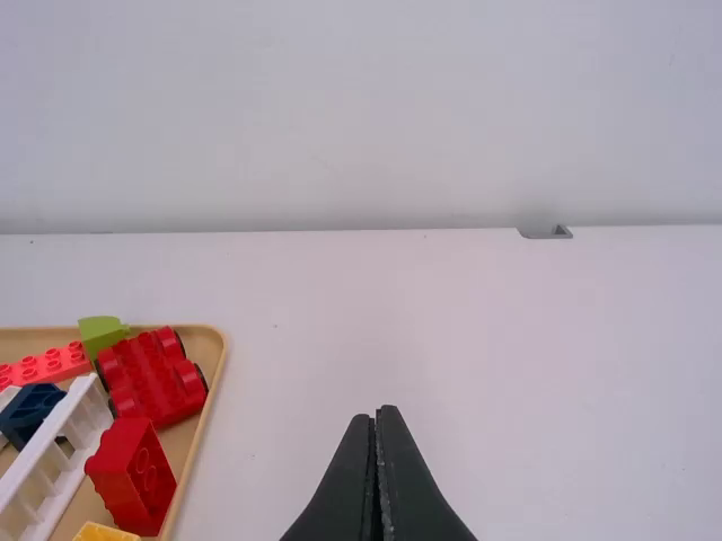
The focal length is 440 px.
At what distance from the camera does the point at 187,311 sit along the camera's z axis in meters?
0.423

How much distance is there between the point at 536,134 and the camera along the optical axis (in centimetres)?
53.8

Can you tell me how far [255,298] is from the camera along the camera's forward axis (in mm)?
442

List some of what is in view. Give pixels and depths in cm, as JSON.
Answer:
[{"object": "red brick", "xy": [133, 477], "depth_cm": 22.6}]

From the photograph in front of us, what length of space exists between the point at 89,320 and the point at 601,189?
1.972 ft

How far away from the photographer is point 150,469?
24.2 cm

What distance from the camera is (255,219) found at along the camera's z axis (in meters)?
0.583

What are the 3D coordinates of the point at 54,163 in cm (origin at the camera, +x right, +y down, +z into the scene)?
(-38.6, -13.6, 53.3)

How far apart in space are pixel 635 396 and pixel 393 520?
35.6 centimetres

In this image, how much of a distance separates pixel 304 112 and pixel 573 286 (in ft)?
1.175

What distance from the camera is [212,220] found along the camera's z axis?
582 mm

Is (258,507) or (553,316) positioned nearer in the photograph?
(258,507)

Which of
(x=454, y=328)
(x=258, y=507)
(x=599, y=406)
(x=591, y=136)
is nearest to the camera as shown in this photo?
(x=258, y=507)

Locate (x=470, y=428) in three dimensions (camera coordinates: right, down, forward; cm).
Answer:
(7.2, 11.1, 31.5)

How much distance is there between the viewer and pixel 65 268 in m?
0.483

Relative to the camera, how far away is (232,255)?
510 mm

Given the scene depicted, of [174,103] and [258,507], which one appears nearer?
[258,507]

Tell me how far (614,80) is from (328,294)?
41.1 centimetres
